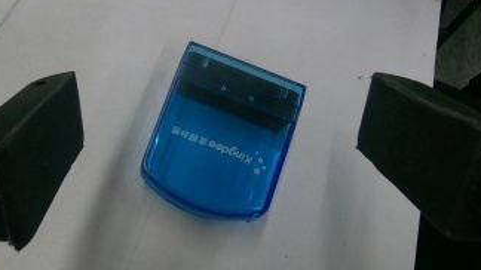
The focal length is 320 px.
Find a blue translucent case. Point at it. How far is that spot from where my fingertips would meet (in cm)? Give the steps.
Where the fingertips would meet: pixel (214, 101), depth: about 10.8 cm
Blue translucent case: pixel (223, 138), depth: about 11.8 cm
Forward = object depth - fingertip depth = 11.8 - 10.8 = 1.0 cm
Right of the fingertips: about 0.4 cm
Down from the fingertips: about 1.3 cm
Total distance = sqrt(forward^2 + right^2 + down^2) = sqrt(1.0^2 + 0.4^2 + 1.3^2) = 1.7 cm
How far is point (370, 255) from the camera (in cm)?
13.1
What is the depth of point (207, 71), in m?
0.126
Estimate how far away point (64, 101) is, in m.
0.081
